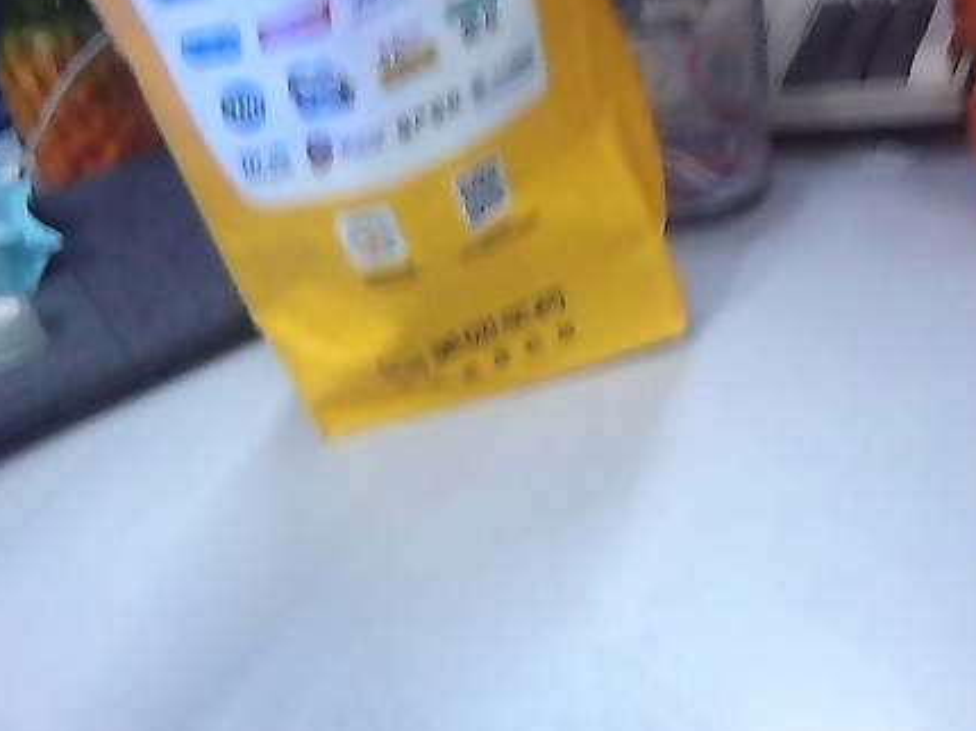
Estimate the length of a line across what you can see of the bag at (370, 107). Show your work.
Physical size ~ 15.7 cm
Edge pixels: (182, 168), (618, 28)
Apparent size = sqrt((618 - 182)**2 + (168 - 28)**2) = 458 px
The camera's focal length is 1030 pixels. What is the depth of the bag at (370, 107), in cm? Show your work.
Distance = focal length * physical size / apparent size = 1030 * 15.7 / 458 = 35.3 cm
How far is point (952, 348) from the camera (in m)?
0.363
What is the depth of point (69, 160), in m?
0.693
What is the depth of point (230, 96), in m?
0.331
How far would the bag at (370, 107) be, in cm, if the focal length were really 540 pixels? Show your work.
Distance = focal length * physical size / apparent size = 540 * 15.7 / 458 = 18.5 cm
